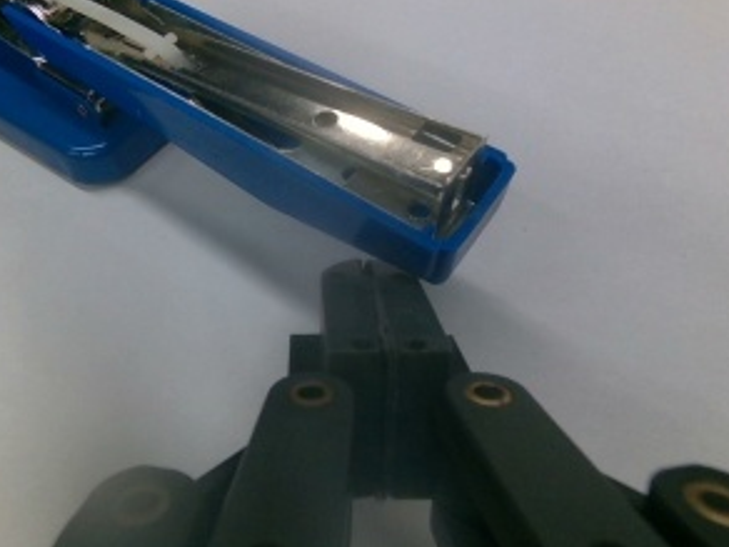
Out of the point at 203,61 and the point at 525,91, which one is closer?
the point at 203,61

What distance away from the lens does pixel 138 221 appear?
0.125 metres

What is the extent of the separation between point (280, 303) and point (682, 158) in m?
0.109

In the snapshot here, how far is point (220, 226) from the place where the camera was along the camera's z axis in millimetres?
126

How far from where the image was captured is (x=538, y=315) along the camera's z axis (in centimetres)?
12.0

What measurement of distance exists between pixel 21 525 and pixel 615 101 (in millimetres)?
172

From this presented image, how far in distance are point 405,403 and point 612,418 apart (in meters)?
0.056

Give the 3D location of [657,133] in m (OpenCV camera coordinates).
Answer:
(0.077, -0.037, 0.150)

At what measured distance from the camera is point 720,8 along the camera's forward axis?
0.588ft

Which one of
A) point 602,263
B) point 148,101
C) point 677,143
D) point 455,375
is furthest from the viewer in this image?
point 677,143

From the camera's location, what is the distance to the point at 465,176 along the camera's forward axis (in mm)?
88

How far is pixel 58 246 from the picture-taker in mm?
120

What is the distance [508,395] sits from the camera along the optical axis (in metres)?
0.070

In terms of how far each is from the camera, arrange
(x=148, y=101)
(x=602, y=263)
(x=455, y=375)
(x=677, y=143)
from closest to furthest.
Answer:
(x=455, y=375), (x=148, y=101), (x=602, y=263), (x=677, y=143)

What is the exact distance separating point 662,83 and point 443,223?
11.0cm

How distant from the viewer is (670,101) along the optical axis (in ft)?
0.513

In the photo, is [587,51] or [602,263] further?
[587,51]

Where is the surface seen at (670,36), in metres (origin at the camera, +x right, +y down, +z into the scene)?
(0.092, -0.072, 0.171)

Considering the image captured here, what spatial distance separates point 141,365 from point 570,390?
8.7 cm

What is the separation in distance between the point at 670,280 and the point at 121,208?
5.04 inches

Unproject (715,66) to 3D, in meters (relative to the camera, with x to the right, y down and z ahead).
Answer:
(0.100, -0.060, 0.165)

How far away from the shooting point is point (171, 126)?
10.9cm

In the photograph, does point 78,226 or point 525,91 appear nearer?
point 78,226
